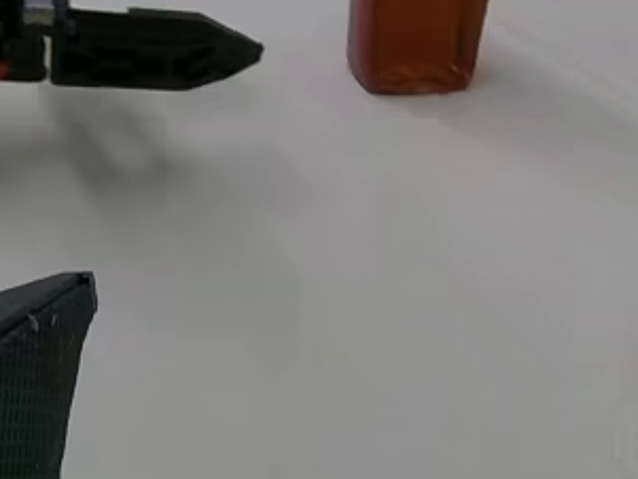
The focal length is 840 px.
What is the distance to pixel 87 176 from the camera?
0.310 metres

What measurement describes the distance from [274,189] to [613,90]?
0.584 feet

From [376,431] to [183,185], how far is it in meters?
0.130

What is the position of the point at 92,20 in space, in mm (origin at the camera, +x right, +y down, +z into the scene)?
(-77, -74, 279)

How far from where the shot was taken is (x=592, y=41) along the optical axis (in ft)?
1.405

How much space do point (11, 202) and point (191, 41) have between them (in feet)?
0.284

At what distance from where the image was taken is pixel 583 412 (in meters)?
0.233

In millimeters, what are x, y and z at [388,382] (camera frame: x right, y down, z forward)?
(20, 40, 238)

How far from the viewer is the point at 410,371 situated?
9.50 inches

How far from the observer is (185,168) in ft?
1.044

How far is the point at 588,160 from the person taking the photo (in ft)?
1.117

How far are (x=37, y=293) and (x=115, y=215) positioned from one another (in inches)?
8.19

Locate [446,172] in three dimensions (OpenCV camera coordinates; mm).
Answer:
(50, -26, 329)

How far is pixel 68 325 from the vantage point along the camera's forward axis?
0.094 m

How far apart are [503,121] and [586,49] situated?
9.0 cm

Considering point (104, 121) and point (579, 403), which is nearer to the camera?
point (579, 403)

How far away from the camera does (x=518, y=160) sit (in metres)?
0.339

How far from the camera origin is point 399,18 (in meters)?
0.347
